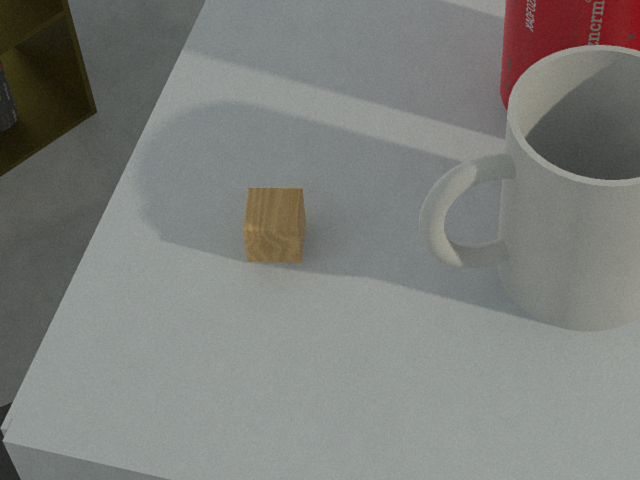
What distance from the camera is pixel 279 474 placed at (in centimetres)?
52.7

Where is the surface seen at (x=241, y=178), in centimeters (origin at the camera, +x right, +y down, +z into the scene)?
(-3.6, -2.8, 62.3)

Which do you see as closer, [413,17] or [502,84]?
[502,84]

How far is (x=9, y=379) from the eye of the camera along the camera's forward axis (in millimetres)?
2016

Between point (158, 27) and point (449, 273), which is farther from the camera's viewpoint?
point (158, 27)

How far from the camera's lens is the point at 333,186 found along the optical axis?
0.617 meters

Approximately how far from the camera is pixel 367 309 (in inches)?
22.59

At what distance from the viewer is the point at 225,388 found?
0.553m

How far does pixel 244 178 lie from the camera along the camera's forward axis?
0.623 metres

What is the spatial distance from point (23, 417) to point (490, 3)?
314mm

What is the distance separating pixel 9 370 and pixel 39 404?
1519 mm

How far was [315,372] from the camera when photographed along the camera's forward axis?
55.6 centimetres

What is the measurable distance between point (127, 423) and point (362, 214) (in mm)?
142

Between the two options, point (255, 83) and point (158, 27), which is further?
point (158, 27)

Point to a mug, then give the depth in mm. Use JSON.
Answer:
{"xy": [554, 211], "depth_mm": 509}

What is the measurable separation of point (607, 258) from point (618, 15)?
0.104m

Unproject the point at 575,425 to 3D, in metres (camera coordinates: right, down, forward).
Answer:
(0.101, 0.073, 0.534)

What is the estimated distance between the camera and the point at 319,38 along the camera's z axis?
678mm
